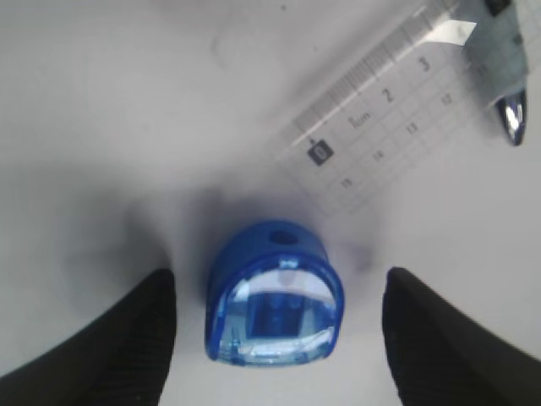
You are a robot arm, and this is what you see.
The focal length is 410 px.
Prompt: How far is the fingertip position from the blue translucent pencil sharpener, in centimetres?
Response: 1.6 cm

